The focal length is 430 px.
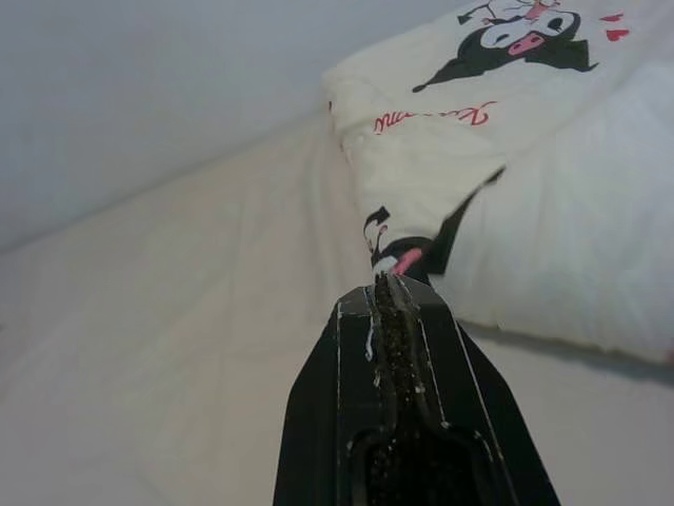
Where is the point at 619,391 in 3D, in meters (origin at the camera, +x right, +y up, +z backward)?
(0.170, -0.082, -0.256)

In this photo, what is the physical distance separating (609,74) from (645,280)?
278 mm

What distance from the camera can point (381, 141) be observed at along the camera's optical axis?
1.606 feet

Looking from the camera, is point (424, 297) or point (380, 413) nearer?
point (380, 413)

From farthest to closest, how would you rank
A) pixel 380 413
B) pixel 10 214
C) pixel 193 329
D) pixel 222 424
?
pixel 10 214
pixel 193 329
pixel 222 424
pixel 380 413

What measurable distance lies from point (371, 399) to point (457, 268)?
248mm

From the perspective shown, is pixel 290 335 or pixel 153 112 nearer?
pixel 290 335

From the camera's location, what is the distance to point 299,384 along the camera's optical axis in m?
0.069

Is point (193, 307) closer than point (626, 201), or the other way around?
point (626, 201)

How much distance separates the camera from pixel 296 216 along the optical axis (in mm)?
555

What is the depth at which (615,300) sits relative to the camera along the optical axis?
0.793ft

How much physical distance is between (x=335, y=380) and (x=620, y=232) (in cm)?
23.0

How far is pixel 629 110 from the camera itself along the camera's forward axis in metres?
0.270

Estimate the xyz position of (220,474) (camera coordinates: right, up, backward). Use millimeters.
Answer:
(-95, -172, -333)

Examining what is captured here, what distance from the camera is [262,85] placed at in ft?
2.624

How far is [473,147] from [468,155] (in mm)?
14

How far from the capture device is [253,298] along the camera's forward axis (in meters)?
0.471

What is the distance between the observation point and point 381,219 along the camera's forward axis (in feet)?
1.309

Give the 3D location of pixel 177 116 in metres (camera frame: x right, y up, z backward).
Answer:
(-0.316, 0.270, -0.814)

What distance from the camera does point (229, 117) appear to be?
2.696 ft

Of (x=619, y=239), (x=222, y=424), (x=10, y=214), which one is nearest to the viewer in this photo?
(x=619, y=239)

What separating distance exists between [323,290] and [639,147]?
28.6cm

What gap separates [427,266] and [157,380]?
31.0 cm
